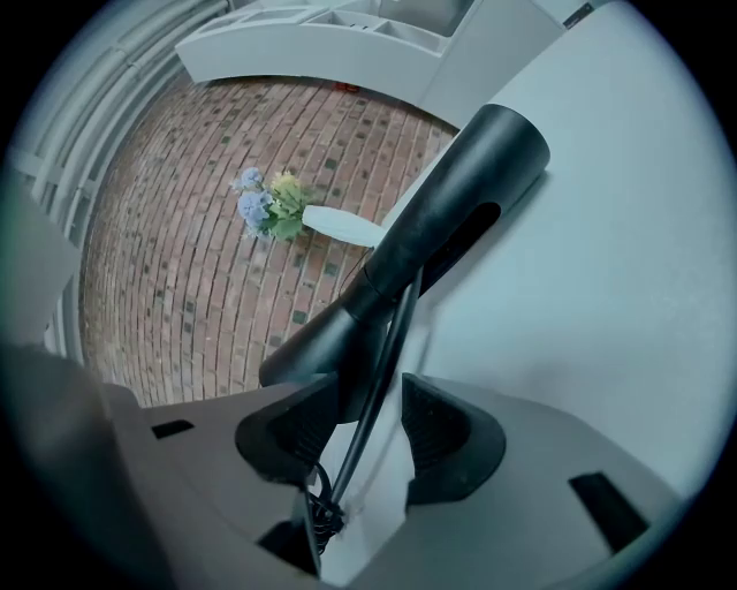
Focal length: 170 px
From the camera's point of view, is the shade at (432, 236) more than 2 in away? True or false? true
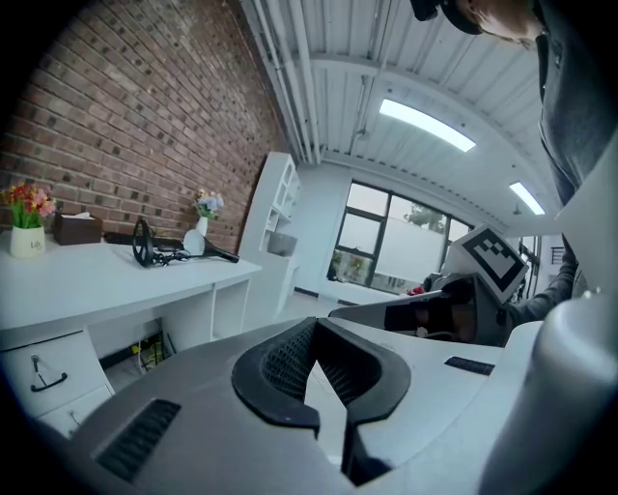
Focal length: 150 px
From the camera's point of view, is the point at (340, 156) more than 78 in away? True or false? true
